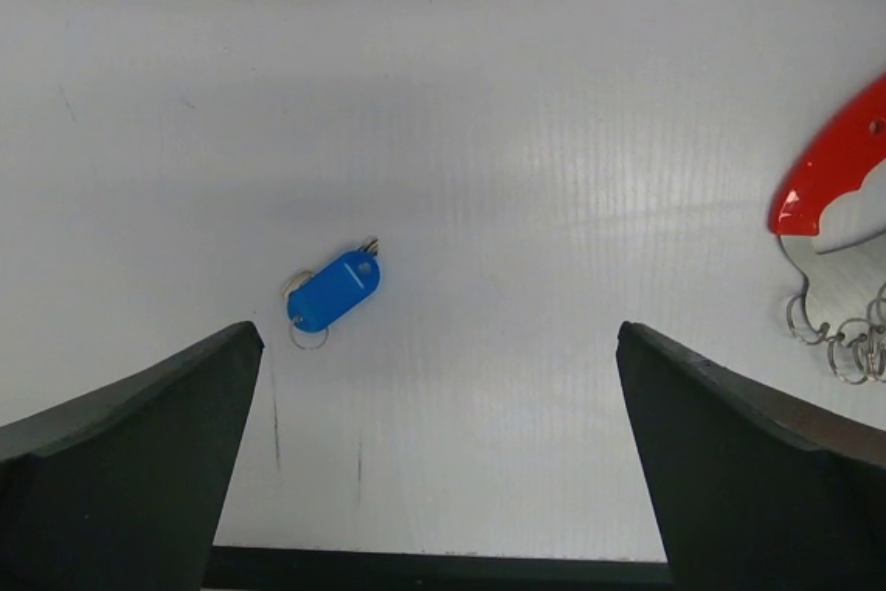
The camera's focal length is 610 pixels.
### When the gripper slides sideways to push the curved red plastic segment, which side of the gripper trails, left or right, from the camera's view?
Left.

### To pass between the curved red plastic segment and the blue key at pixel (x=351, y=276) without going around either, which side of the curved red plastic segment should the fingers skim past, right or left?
Left.

